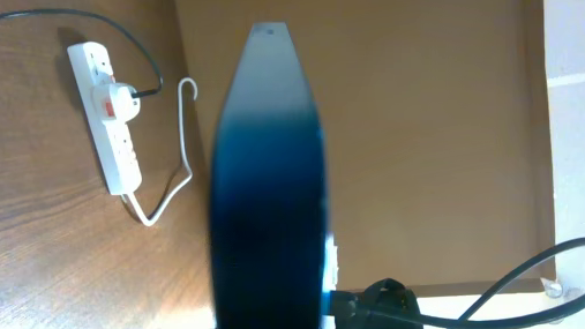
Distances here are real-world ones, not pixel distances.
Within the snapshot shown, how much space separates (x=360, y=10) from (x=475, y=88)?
0.317 metres

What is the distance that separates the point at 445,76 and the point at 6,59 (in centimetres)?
82.6

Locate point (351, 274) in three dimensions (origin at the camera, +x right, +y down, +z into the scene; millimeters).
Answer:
(151, 283, 964)

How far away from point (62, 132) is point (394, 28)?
0.727 meters

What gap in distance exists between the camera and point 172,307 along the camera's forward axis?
0.647 metres

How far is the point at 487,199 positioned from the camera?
90.7 cm

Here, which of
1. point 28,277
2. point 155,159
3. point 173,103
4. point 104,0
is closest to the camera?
point 28,277

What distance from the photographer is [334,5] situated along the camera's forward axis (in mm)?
889

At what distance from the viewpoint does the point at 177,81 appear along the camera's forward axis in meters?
0.837

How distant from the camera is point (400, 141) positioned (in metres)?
0.907

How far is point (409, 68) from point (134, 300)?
0.744 metres

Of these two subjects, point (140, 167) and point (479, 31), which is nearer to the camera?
point (140, 167)

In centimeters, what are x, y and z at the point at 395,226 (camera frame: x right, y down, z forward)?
(25.3, 15.5, 93.7)

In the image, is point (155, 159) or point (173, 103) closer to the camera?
point (155, 159)

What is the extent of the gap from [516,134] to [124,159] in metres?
0.835

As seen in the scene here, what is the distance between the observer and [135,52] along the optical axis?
0.652m

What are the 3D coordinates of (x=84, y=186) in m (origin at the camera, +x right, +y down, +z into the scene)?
(-0.263, 0.028, 0.459)

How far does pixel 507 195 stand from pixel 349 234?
38.0 centimetres

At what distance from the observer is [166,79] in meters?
0.778

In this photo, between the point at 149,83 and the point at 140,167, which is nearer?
the point at 140,167

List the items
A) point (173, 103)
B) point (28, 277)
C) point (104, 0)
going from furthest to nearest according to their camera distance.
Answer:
point (173, 103)
point (104, 0)
point (28, 277)

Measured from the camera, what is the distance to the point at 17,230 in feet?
1.142

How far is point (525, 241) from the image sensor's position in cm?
91.2
